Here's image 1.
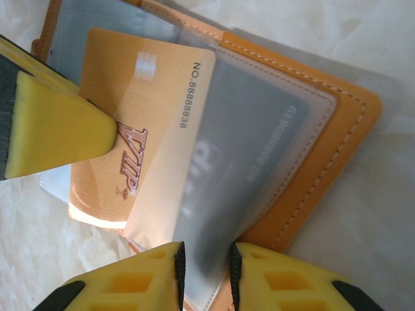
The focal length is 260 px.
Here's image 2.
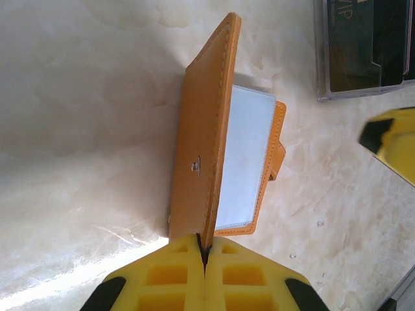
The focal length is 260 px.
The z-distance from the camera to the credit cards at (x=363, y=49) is 0.213 m.
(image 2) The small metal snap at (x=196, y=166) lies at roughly 0.106 m from the camera.
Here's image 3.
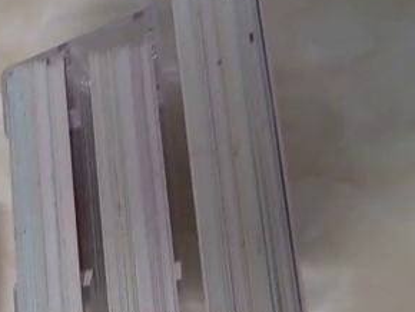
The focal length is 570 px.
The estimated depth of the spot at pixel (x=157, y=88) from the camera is 0.152 m.
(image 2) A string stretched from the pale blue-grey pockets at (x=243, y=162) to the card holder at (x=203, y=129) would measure 0.078 m.
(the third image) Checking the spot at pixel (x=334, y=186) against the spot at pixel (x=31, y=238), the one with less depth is the spot at pixel (x=31, y=238).
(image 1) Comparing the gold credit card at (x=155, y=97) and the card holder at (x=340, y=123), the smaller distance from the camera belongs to the card holder.
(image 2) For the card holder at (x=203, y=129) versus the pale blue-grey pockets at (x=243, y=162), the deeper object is the pale blue-grey pockets.
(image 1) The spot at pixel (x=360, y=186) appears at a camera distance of 0.074 m.
